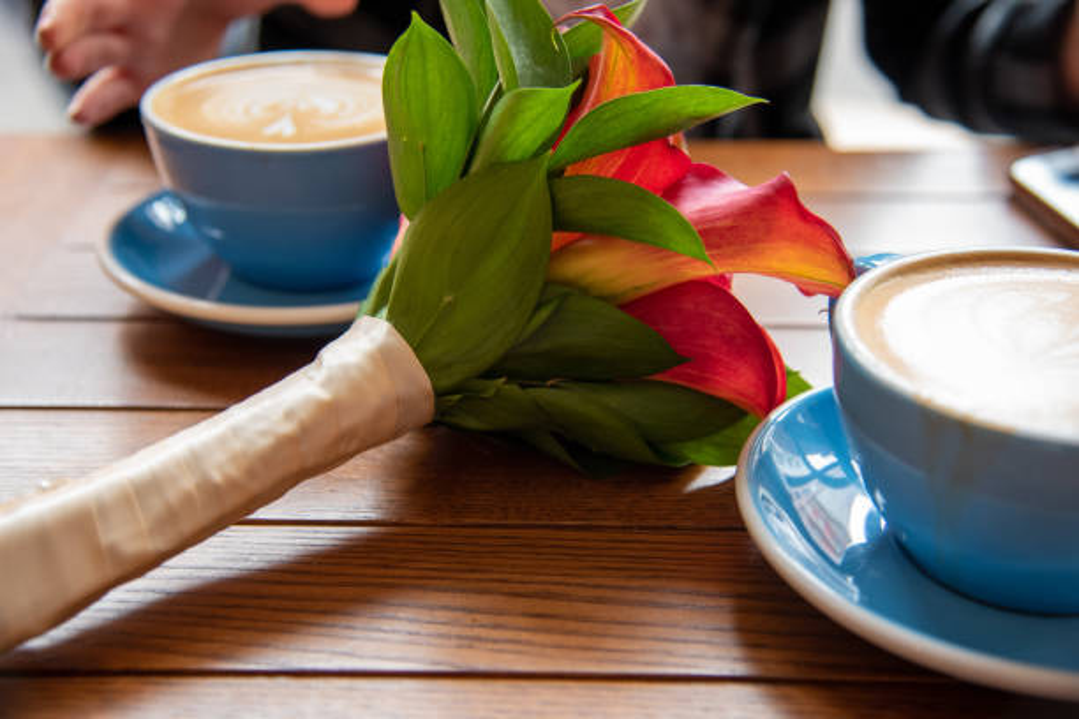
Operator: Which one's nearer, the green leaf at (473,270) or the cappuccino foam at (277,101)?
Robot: the green leaf
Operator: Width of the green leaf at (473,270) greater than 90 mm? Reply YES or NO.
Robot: NO
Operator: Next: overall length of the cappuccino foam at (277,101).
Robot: about 96 mm
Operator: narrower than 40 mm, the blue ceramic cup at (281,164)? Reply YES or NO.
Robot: NO
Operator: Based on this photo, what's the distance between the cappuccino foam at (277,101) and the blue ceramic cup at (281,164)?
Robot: about 54 mm
